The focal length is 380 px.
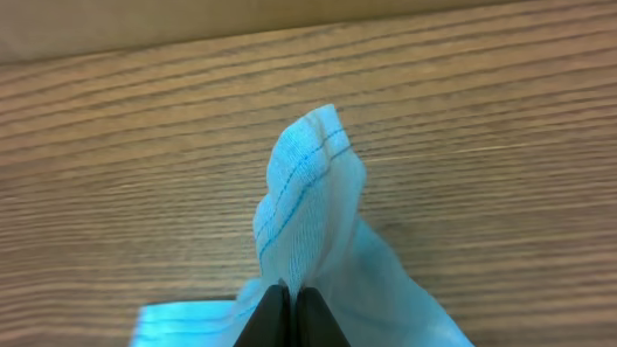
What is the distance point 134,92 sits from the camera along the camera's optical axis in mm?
210

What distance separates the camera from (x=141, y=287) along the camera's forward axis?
18.4 cm

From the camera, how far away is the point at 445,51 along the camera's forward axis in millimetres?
209

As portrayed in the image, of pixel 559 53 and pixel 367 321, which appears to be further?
pixel 559 53

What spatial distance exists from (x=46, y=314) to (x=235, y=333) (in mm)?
96

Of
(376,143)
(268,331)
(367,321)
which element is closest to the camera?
(268,331)

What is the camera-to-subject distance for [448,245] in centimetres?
18.4

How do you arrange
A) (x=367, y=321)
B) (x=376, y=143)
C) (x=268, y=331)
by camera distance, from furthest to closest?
(x=376, y=143)
(x=367, y=321)
(x=268, y=331)

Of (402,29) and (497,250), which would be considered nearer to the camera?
(497,250)

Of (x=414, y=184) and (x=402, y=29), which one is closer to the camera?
(x=414, y=184)

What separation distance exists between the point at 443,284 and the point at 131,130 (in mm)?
179

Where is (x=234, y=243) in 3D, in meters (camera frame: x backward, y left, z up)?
(-0.188, 0.037, -0.035)

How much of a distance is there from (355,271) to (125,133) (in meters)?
0.143

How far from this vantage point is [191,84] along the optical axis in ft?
0.690

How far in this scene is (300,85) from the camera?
0.208 m

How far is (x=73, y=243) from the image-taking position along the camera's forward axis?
0.190m

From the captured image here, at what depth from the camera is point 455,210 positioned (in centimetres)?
18.8

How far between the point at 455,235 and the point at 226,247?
111mm

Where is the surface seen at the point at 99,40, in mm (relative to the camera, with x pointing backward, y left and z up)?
(-209, 119, 76)

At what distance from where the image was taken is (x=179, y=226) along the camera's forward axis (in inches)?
7.52

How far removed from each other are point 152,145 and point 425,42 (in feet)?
0.527

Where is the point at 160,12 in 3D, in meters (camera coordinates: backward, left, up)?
(-0.194, 0.078, 0.085)

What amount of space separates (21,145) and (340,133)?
0.585 ft
